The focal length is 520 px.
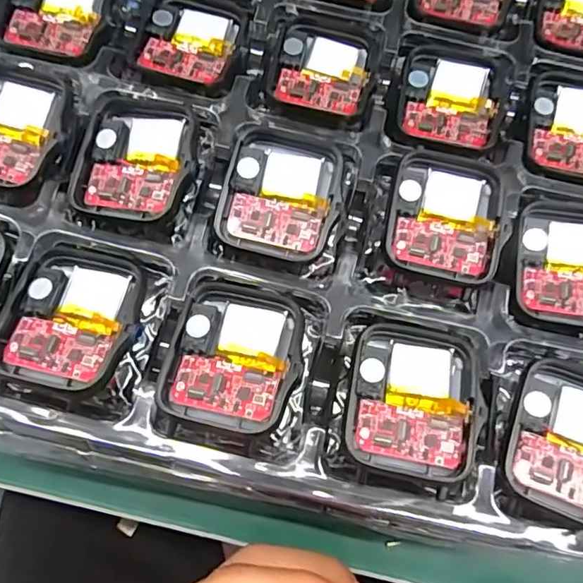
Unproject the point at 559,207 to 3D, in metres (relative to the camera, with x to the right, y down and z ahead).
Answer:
(0.092, -0.029, 0.180)

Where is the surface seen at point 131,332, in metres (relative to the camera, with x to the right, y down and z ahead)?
(-0.046, 0.012, 0.151)

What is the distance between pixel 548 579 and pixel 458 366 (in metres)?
0.126

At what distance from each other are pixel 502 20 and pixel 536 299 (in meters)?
0.113

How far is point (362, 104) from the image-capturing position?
0.187m

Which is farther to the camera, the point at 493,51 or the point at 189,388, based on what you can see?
the point at 493,51

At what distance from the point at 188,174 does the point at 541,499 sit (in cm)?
14.1

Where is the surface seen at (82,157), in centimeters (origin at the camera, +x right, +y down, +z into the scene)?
(-7.0, -4.5, 17.3)

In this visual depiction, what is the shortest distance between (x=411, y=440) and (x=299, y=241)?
0.070m

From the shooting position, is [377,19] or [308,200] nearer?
[308,200]

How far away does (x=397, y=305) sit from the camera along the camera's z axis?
0.572 ft

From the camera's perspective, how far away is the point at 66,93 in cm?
17.3

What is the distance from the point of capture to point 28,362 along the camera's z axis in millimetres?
149

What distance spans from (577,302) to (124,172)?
0.505 ft

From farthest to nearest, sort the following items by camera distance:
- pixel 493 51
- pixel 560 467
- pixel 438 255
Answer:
pixel 493 51
pixel 438 255
pixel 560 467

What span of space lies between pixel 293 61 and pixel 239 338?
105 millimetres

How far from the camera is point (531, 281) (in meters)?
0.174

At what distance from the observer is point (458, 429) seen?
152 mm

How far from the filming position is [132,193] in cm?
17.0

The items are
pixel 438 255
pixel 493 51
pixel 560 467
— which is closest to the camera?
pixel 560 467

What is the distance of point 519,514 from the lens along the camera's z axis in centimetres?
14.6

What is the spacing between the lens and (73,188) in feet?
0.558

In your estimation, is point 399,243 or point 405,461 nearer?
point 405,461
